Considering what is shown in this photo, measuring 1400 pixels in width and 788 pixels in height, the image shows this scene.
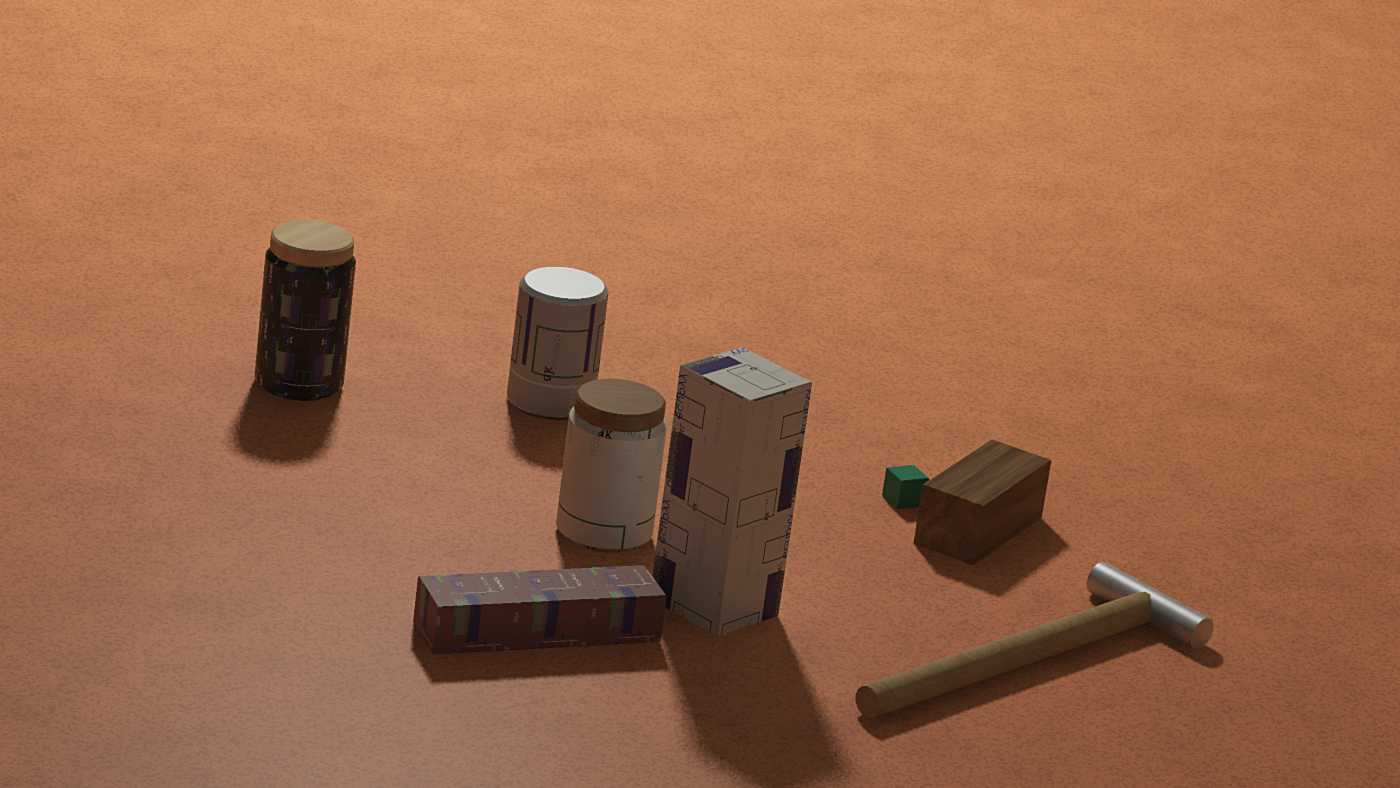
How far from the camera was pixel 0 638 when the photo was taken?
328.5cm

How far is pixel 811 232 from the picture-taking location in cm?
421.3

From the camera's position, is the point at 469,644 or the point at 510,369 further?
the point at 510,369

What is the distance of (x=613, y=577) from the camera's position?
340.9 centimetres

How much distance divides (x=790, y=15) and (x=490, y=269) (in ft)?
2.760

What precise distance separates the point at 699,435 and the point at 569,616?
0.168 meters

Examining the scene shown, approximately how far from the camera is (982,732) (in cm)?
334.0

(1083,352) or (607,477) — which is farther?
(1083,352)

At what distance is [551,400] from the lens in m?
3.744

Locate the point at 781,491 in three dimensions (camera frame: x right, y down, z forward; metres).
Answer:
(0.062, 0.074, 3.417)

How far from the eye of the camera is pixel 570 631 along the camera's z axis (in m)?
3.377

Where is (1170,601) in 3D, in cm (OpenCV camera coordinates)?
(36.6, 16.2, 352.2)

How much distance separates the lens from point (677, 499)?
342.7 centimetres

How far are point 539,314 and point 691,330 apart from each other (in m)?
0.277

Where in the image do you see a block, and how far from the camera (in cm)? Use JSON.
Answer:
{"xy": [982, 501], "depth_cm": 358.5}

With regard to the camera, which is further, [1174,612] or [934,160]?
[934,160]

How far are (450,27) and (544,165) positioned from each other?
0.374 metres

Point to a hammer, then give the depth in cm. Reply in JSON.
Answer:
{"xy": [1043, 641], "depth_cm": 344.3}

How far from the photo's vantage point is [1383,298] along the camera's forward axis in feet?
13.906
